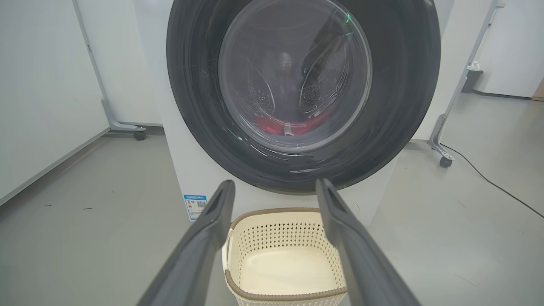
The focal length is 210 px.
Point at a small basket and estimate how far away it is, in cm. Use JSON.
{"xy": [282, 267], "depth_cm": 52.1}
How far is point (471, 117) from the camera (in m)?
1.631
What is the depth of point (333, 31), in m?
0.378
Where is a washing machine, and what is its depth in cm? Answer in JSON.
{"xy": [293, 80], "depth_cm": 45.5}
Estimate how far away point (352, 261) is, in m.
0.069
